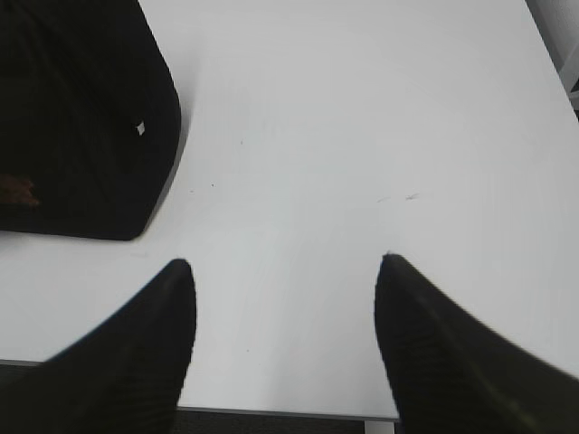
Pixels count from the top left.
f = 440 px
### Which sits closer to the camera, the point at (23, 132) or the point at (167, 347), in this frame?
point at (167, 347)

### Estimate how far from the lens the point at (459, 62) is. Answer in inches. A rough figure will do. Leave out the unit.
19

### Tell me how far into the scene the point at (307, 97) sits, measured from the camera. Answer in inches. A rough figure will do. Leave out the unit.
18

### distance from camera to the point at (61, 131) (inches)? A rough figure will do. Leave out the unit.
12

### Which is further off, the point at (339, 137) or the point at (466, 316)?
point at (339, 137)

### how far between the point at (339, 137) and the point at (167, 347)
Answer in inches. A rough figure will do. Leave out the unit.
14

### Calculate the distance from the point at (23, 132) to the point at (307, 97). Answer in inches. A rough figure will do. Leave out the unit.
11

